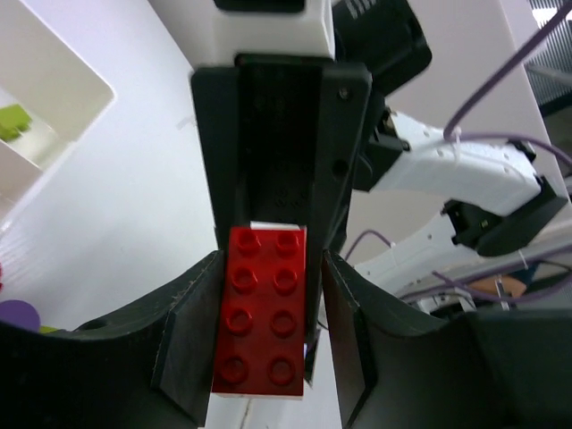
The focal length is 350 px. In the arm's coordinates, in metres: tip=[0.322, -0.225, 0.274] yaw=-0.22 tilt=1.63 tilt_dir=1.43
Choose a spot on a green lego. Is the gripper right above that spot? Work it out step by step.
Green lego: at (14, 120)
Spot straight below the gripper: (273, 258)
Gap right in the image ≈ -0.115 m
Gap up in the image ≈ 0.206 m
Image right, in the arm's axes = (cos(yaw), sin(yaw)) = (cos(-0.22), sin(-0.22)) = (0.976, -0.218)
Image up, in the arm's axes = (-sin(yaw), cos(yaw)) = (0.218, 0.976)
Move = gap right × image right + gap up × image up = -0.115 × (0.976, -0.218) + 0.206 × (0.218, 0.976) = (-0.067, 0.226) m
Goal = tip + move = (0.322, -0.225) + (-0.067, 0.226) = (0.255, 0.001) m
Distance to move = √((-0.067)² + 0.226²) = 0.236 m
Lined up (within 0.02 m)? 0.236 ≥ 0.02, so no
